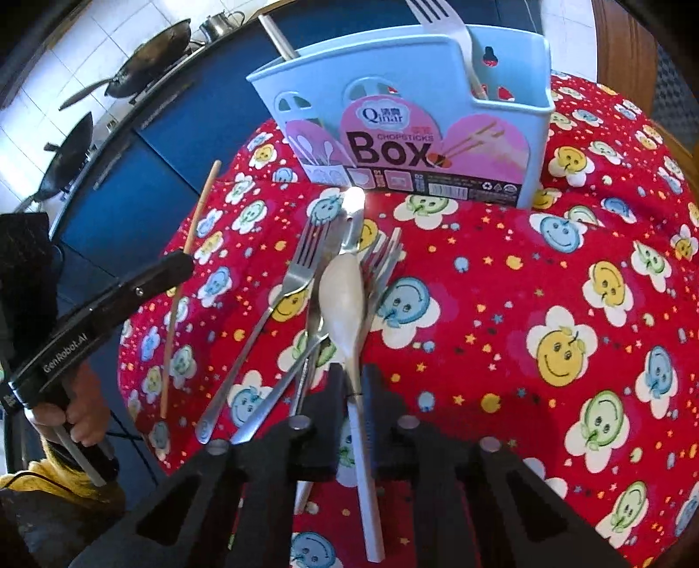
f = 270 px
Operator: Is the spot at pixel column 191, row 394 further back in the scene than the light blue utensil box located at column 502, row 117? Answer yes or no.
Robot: Yes
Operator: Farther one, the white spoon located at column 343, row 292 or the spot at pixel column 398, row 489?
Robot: white spoon located at column 343, row 292
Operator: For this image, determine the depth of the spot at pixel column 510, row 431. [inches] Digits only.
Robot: 3.7
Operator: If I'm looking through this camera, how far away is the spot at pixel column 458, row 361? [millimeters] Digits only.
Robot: 117
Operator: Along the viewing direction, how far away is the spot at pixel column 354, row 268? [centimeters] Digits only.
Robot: 14.1
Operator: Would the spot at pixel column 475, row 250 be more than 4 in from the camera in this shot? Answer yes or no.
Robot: Yes
